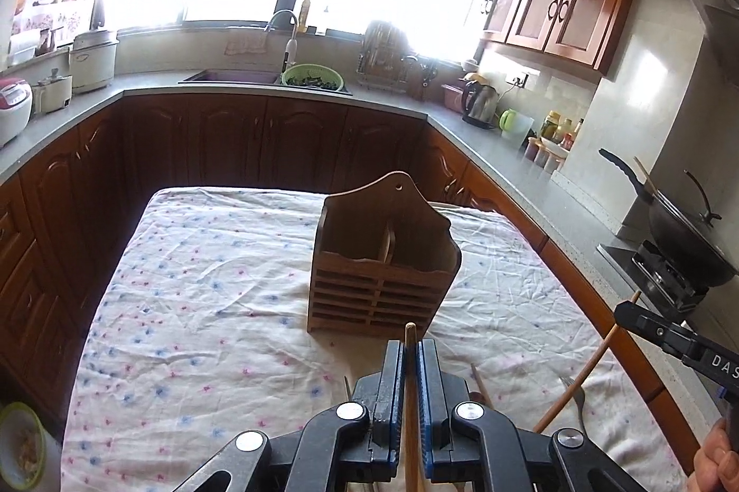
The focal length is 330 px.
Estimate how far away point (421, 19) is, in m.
1.673
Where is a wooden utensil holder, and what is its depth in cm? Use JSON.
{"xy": [385, 264], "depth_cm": 32.1}
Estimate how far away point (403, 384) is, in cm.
10.1
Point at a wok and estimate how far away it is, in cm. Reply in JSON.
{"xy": [682, 237], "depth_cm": 54.4}
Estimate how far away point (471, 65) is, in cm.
184.6
